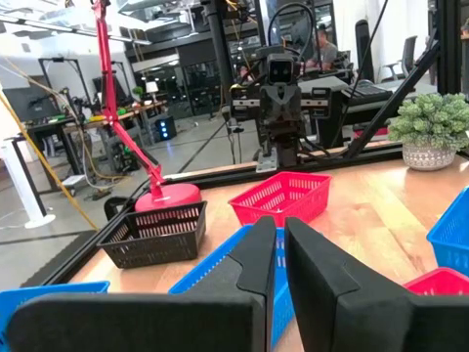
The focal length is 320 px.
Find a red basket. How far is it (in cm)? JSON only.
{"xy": [278, 198], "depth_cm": 60.7}
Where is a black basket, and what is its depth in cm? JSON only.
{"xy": [154, 238], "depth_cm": 46.0}
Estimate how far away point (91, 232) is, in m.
2.80
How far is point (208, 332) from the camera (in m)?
0.04
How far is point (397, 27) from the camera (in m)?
3.68
